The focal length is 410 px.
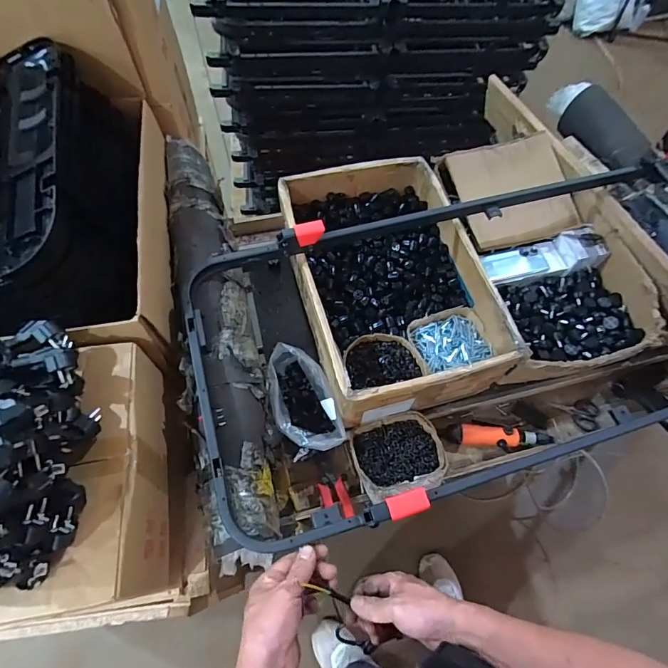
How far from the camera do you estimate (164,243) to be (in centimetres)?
81.2

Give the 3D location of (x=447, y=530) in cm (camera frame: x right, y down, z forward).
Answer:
(36.5, 63.3, 133.1)

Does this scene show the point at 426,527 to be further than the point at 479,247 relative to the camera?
Yes

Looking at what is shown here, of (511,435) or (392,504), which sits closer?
(392,504)

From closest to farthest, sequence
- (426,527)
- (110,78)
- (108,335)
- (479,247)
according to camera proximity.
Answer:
(108,335) → (110,78) → (479,247) → (426,527)

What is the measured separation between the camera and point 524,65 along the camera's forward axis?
1.484 meters

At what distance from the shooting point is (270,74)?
135.5 cm

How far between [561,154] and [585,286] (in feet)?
1.096

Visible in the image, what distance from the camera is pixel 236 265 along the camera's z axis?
0.766m

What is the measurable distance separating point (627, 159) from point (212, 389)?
115.3 cm

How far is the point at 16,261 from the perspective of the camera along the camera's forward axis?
0.559 meters

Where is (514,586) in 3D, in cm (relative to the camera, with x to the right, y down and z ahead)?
(57.3, 80.1, 131.5)

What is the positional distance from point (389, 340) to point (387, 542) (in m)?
0.762

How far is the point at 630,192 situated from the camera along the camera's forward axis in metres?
1.010

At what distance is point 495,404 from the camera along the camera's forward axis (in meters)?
0.915

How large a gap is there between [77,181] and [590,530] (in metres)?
1.924

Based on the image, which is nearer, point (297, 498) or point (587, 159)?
point (297, 498)

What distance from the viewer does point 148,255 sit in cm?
70.4

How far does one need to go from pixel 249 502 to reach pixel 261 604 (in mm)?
144

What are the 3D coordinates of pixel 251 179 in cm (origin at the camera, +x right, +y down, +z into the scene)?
(-34.3, -64.6, 172.8)

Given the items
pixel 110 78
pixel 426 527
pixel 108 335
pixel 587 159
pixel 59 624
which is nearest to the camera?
pixel 108 335

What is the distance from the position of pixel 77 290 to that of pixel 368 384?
20.59 inches

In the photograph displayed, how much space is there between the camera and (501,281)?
95.8 cm
